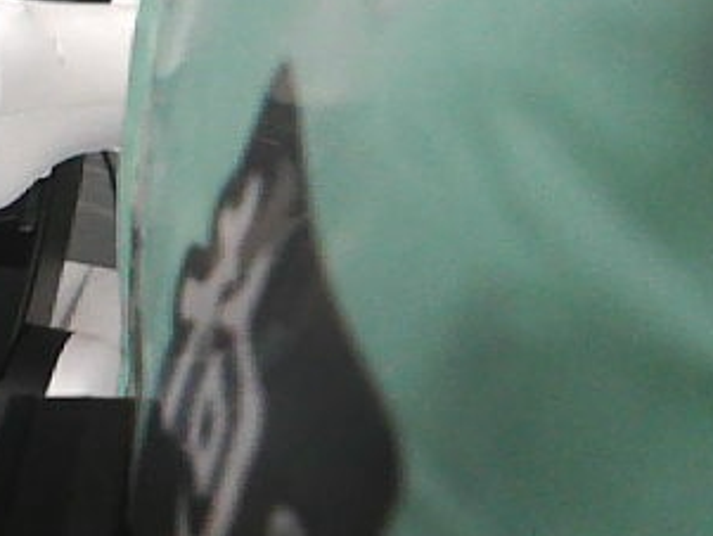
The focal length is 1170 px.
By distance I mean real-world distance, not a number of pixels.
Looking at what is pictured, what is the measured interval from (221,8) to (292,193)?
0.028 m

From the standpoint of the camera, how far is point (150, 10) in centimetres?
12.6

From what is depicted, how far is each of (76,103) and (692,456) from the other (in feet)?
1.542

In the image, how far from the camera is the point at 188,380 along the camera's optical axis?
8.7 cm

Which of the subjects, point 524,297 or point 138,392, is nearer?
point 524,297

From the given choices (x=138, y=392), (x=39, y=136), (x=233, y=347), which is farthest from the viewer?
(x=39, y=136)

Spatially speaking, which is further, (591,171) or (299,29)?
(299,29)

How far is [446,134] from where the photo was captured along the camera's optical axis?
0.217ft

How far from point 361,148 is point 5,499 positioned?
51 millimetres

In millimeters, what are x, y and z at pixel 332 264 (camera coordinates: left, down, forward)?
(1, 0, 70)

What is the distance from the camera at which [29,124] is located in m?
0.463

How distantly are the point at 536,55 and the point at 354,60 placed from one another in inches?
0.59

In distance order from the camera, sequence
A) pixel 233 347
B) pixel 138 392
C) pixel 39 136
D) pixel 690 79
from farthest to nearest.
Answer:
pixel 39 136 → pixel 138 392 → pixel 233 347 → pixel 690 79

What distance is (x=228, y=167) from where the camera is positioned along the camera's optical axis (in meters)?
0.089

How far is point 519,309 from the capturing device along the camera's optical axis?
6.2 cm

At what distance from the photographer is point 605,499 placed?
0.200ft

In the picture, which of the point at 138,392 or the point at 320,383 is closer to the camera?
the point at 320,383

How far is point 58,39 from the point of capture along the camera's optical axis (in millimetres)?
487

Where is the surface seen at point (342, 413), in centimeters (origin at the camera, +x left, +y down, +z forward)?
(0.1, 0.8, 6.8)

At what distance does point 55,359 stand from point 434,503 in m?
0.955

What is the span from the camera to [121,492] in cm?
10.1

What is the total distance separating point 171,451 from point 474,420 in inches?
1.32

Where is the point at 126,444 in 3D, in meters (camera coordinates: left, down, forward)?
(0.021, 0.016, 0.106)
